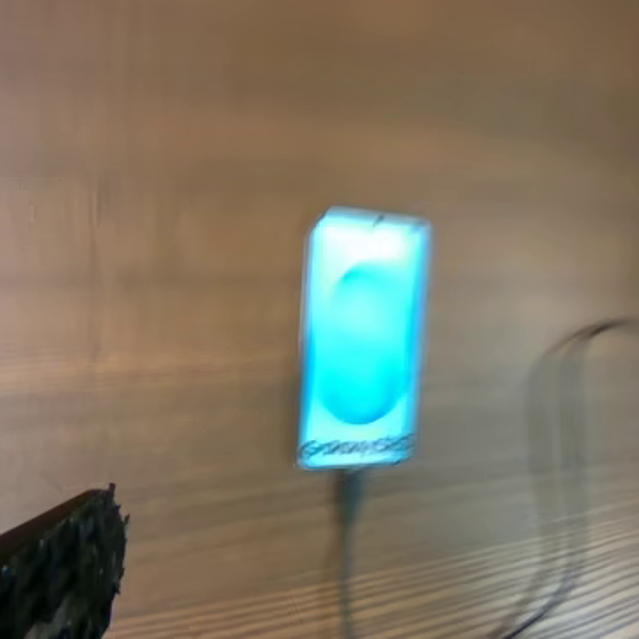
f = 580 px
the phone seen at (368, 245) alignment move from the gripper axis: 0.8 inches to the left and 1.4 inches down
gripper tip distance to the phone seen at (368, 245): 9.9 inches
